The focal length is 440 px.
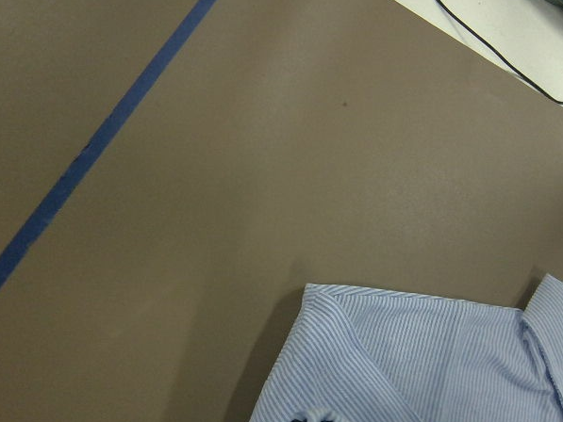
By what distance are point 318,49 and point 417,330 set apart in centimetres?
20.9

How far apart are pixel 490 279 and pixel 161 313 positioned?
0.727ft

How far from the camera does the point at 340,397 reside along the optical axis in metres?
0.24

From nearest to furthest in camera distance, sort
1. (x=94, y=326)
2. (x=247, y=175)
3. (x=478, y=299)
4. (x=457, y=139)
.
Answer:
(x=94, y=326), (x=247, y=175), (x=478, y=299), (x=457, y=139)

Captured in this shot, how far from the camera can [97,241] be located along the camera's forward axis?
0.24 metres

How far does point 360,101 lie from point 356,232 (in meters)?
0.10

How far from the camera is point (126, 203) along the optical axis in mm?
251

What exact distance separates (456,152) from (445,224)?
6.1 cm

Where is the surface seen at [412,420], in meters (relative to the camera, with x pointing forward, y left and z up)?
(0.247, -0.074, -0.118)

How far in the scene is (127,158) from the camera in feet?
0.85

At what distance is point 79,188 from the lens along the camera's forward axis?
0.809 feet

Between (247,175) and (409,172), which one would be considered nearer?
(247,175)

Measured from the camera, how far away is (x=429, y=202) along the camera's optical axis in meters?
0.31

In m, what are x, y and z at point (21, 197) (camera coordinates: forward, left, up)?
(0.237, 0.141, 0.007)

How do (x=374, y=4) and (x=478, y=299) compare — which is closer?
(x=478, y=299)

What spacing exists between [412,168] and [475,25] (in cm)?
32.9

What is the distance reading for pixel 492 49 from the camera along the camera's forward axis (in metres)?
0.53

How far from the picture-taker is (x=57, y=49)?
268mm

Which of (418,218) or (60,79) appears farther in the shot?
(418,218)

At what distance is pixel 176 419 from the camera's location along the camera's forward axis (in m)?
0.23

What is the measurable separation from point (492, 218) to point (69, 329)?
0.939 feet

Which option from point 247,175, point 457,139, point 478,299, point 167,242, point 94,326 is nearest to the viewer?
point 94,326

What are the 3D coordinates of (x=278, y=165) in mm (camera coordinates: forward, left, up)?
(286, 2, 30)
